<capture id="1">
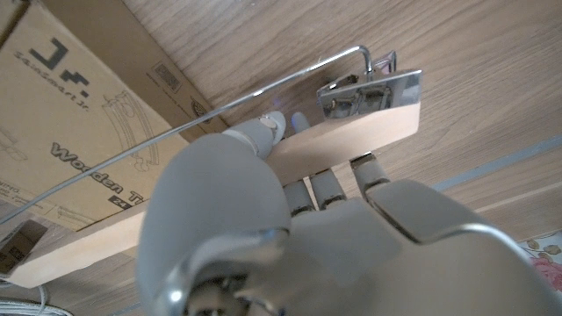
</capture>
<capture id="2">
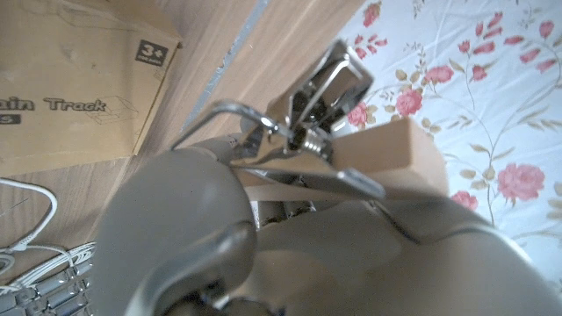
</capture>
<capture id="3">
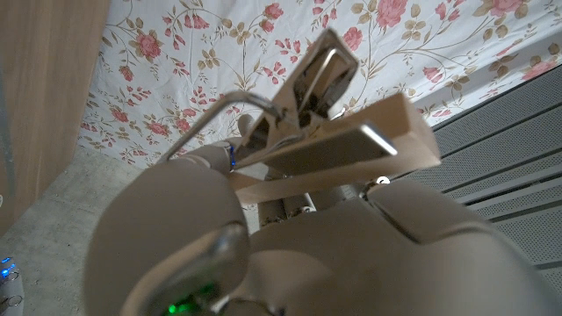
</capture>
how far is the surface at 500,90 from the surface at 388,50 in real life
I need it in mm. roughly 340 millimetres
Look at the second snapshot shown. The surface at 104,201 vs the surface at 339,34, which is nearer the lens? The surface at 104,201 sits closer.
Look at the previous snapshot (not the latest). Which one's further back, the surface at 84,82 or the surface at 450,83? The surface at 450,83 is deeper.
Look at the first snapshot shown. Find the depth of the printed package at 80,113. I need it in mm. Depth: 111 millimetres.
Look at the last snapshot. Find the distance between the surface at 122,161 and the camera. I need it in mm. It's 866 millimetres away.
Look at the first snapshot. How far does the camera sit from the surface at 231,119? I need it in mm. Its depth is about 189 millimetres.
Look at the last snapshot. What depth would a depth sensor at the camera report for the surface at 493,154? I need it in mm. It's roughly 1049 millimetres from the lens.
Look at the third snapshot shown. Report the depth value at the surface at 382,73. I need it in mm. The depth is 513 millimetres.
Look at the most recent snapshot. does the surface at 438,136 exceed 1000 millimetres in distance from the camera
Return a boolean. true
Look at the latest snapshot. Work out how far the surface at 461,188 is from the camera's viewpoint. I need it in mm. I'd estimate 1090 millimetres.
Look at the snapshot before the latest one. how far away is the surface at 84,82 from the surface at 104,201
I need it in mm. Looks like 351 millimetres.
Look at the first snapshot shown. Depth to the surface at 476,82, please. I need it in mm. The surface at 476,82 sits about 187 millimetres away.
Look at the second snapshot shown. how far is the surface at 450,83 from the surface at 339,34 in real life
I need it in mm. I'd say 253 millimetres.
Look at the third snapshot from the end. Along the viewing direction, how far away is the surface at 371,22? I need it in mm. It's 152 millimetres away.
